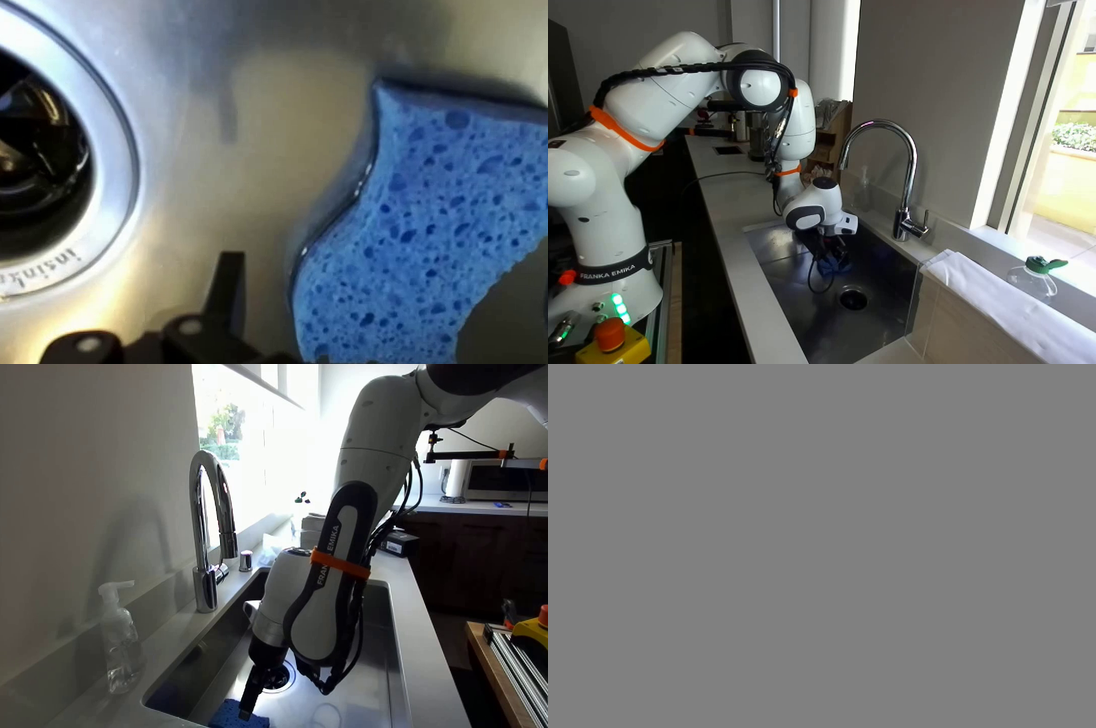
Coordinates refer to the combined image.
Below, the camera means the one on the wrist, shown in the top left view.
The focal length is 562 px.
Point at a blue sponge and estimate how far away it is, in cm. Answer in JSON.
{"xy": [432, 220], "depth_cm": 18.8}
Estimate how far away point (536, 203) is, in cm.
19.0
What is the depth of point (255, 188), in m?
0.20
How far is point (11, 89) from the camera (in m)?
0.20
